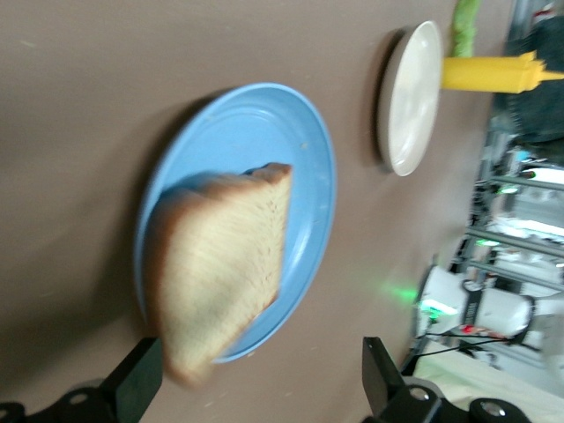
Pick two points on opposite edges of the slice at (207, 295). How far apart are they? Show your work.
True size: about 12.2 cm
Edge pixels: (197, 386), (222, 173)
Apparent size = sqrt((222 - 197)^2 + (386 - 173)^2) = 214 px
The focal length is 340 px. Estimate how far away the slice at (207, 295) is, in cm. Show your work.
Depth = focal length * true size / apparent size = 340 * 12.2 / 214 = 19.4 cm
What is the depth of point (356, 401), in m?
0.683
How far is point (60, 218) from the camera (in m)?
0.159
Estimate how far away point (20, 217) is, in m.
0.146
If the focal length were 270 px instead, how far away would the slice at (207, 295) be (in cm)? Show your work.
Depth = focal length * true size / apparent size = 270 * 12.2 / 214 = 15.4 cm
